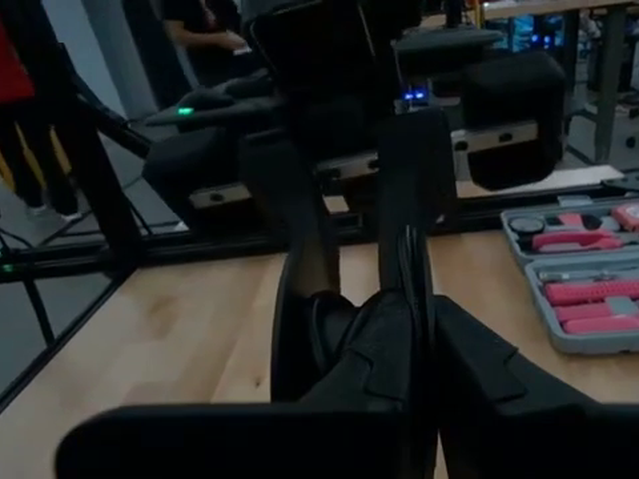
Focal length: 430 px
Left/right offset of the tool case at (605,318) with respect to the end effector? right 18.5 centimeters
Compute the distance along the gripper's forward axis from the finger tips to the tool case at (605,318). 23.0 centimeters
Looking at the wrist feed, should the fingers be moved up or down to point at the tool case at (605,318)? down
